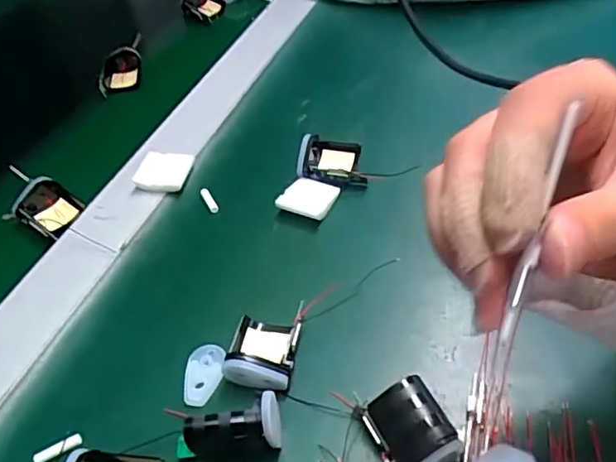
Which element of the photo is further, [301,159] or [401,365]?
[301,159]

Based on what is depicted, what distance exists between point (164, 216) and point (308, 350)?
0.508 feet

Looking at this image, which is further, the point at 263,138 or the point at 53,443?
the point at 263,138

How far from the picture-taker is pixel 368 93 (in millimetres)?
499

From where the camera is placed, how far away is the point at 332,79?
0.51 m

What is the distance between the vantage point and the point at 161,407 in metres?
0.31

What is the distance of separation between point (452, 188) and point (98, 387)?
0.25 meters

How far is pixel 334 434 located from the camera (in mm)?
289

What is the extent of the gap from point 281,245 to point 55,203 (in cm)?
17.5

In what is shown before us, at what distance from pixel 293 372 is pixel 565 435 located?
0.14m

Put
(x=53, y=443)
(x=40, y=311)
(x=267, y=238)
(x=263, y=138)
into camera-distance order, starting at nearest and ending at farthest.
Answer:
(x=53, y=443) → (x=40, y=311) → (x=267, y=238) → (x=263, y=138)

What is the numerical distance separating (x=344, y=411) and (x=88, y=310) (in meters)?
0.17

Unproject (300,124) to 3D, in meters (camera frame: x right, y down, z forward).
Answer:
(-0.006, -0.088, 0.471)

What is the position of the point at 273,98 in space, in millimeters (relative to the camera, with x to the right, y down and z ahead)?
(-29, -115, 492)

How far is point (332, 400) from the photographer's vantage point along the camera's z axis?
30.2 centimetres

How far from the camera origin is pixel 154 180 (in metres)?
0.42

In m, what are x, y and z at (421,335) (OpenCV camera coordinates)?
(0.066, 0.060, 0.321)

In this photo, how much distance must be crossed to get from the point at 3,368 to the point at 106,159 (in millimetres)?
1619

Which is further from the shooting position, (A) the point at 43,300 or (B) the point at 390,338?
(A) the point at 43,300

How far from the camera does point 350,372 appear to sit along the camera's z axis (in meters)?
0.31

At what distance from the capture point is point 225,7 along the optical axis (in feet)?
2.09

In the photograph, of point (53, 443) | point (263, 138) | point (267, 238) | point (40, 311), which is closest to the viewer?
point (53, 443)

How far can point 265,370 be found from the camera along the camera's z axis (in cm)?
30.0
